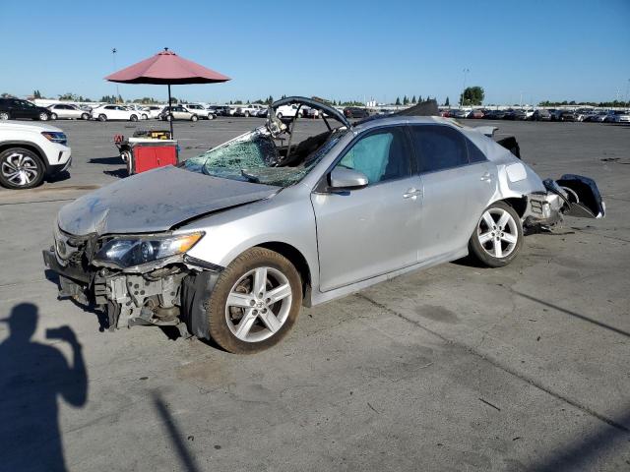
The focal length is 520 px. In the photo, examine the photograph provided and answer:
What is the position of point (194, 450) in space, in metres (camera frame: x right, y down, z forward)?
(-0.61, 1.09, 2.64)

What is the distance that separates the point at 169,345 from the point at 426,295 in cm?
228

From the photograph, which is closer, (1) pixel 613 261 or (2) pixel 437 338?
(2) pixel 437 338

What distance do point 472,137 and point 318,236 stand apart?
2375 millimetres

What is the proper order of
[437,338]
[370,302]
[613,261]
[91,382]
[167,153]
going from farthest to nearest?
[167,153], [613,261], [370,302], [437,338], [91,382]

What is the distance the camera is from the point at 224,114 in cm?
6356

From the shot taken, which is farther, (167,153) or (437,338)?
(167,153)

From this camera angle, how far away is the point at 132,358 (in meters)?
3.58

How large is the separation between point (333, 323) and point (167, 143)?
7459 millimetres

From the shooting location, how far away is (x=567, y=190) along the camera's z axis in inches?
259

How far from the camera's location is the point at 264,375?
3363mm

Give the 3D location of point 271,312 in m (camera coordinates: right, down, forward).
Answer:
(-0.31, 0.54, 3.66)

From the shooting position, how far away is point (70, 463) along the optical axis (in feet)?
8.33

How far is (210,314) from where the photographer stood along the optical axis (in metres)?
3.34

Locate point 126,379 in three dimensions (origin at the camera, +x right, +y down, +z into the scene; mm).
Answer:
(-1201, 913, 3314)

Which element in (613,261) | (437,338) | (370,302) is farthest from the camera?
(613,261)

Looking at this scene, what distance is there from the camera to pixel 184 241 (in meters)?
3.28

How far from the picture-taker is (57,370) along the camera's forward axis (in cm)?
341

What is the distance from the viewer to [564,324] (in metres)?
4.09

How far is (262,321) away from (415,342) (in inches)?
44.7

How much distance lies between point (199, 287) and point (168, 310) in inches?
11.4

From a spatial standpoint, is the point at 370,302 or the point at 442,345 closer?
the point at 442,345

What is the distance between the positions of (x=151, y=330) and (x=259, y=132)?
2.38 m
